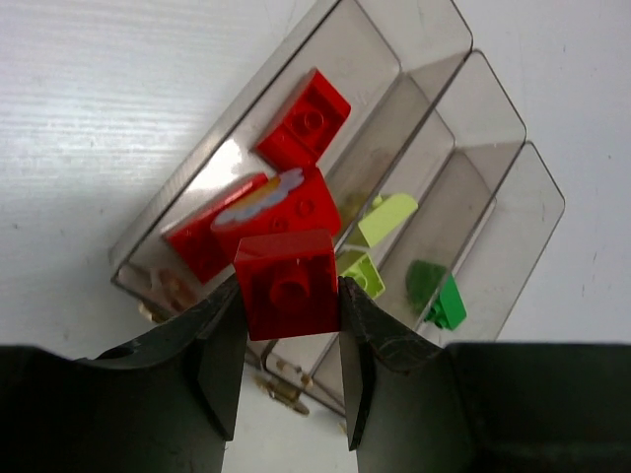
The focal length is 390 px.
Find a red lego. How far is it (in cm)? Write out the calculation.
Location: (306, 125)
Opposite edges: (276, 166), (332, 87)
Span in pixels = sqrt((332 - 276)^2 + (166 - 87)^2) = 97 px
Physical span: about 5.9 cm
Depth = focal length * physical span / span in pixels = 390 * 5.9 / 97 = 23.7 cm
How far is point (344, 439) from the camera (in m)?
0.298
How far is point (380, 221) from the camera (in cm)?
24.5
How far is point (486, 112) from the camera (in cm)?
27.2
